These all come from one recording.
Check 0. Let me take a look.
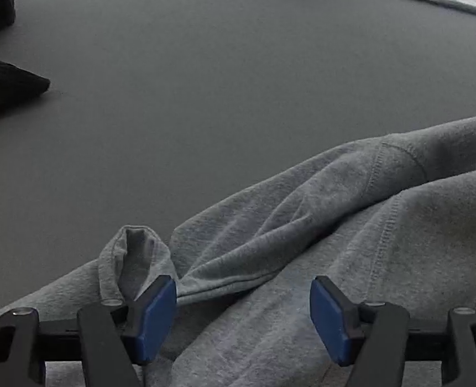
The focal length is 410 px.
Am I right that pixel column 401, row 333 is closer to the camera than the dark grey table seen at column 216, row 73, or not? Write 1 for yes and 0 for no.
1
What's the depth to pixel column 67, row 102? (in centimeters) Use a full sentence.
Measured from the camera, pixel column 67, row 102 is 37.4 cm away.
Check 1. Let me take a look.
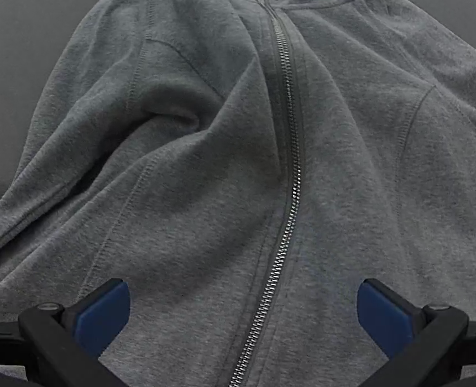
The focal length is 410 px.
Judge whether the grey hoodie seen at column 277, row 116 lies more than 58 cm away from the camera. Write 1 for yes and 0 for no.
0
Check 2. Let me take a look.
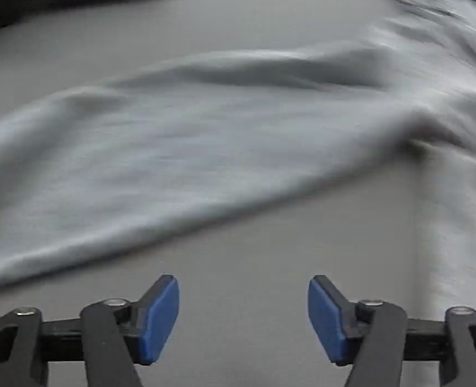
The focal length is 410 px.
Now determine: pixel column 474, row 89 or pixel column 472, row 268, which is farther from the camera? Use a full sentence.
Of pixel column 474, row 89 and pixel column 472, row 268, the one farther from the camera is pixel column 474, row 89.
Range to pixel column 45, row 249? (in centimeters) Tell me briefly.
Pixel column 45, row 249 is at a depth of 22.3 cm.
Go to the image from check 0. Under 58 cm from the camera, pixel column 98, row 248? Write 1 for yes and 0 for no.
1
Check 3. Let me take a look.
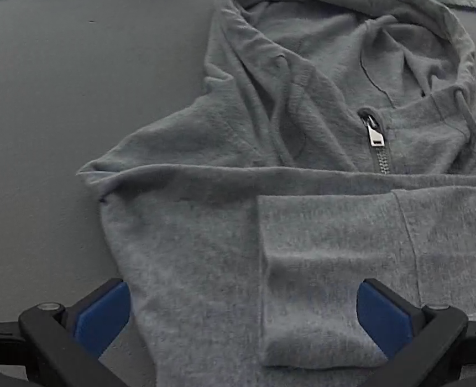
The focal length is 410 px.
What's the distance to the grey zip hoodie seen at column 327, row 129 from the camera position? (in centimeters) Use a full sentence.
The picture puts the grey zip hoodie seen at column 327, row 129 at a depth of 24.8 cm.
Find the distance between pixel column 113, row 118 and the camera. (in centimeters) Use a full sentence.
Seen from the camera, pixel column 113, row 118 lies at a depth of 27.4 cm.
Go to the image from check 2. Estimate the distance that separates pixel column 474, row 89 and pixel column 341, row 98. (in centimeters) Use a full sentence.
The actual distance between pixel column 474, row 89 and pixel column 341, row 98 is close to 14.8 cm.
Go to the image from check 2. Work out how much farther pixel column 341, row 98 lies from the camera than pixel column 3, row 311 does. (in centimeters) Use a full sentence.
Measured from the camera, pixel column 341, row 98 sits behind pixel column 3, row 311 by 12.4 cm.
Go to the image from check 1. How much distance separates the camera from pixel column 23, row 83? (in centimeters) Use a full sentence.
Relative to the camera, pixel column 23, row 83 sits at a depth of 30.6 cm.
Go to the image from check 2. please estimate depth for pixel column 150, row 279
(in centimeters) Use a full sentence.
Looking through the camera, pixel column 150, row 279 is about 22.7 cm away.
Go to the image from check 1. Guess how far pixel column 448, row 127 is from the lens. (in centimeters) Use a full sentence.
Looking through the camera, pixel column 448, row 127 is about 27.1 cm away.
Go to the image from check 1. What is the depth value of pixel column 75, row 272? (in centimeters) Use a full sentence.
Measured from the camera, pixel column 75, row 272 is 20.9 cm away.
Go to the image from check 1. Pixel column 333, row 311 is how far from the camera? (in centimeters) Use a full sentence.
The estimated depth of pixel column 333, row 311 from the camera is 23.0 cm.
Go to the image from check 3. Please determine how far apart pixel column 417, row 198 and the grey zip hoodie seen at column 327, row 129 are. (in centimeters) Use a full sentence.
In the real scene, pixel column 417, row 198 and the grey zip hoodie seen at column 327, row 129 are separated by 7.0 cm, point to point.
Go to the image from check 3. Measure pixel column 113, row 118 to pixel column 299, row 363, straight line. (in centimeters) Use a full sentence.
The real-world distance between pixel column 113, row 118 and pixel column 299, row 363 is approximately 20.0 cm.
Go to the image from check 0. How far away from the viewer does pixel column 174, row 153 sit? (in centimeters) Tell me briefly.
The camera depth at pixel column 174, row 153 is 34.1 cm.
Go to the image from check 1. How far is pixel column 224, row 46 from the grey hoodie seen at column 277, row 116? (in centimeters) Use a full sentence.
A string stretched from pixel column 224, row 46 to the grey hoodie seen at column 277, row 116 would measure 5.8 cm.
